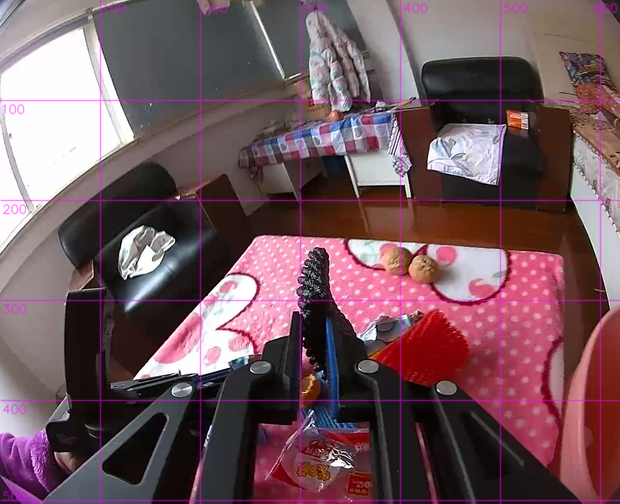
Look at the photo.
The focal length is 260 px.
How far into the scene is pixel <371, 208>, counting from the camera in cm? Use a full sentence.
The range from the camera to pixel <371, 208> is 151 cm.
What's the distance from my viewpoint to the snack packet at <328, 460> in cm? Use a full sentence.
The snack packet at <328, 460> sits 14 cm from the camera.
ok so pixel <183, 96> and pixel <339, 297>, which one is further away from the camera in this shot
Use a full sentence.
Of pixel <183, 96> and pixel <339, 297>, the more distant from the viewpoint is pixel <183, 96>.
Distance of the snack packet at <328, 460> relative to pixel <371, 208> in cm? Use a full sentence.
The distance of pixel <371, 208> from the snack packet at <328, 460> is about 147 cm.
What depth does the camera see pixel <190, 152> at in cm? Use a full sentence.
Pixel <190, 152> has a depth from the camera of 158 cm.
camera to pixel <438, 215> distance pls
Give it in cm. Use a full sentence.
The camera sees pixel <438, 215> at a depth of 120 cm.
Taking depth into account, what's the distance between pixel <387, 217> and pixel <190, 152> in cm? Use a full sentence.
As the crow flies, pixel <387, 217> to pixel <190, 152> is 139 cm.
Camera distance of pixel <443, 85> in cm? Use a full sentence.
Pixel <443, 85> appears at a camera distance of 121 cm.
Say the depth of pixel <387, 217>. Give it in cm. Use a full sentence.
The distance between the lens and pixel <387, 217> is 137 cm.
